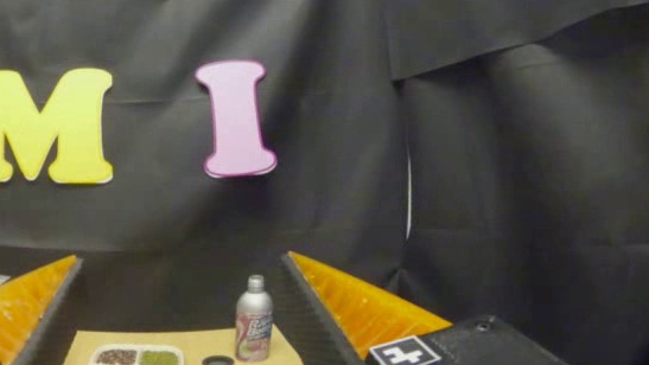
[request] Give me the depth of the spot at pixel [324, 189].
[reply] The photo places the spot at pixel [324, 189] at a depth of 948 millimetres.
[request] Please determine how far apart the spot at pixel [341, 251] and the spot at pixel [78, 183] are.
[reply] The spot at pixel [78, 183] lies at a distance from the spot at pixel [341, 251] of about 655 millimetres.
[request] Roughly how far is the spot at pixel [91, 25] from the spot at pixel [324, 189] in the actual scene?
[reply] From the spot at pixel [91, 25] to the spot at pixel [324, 189] it is 713 millimetres.
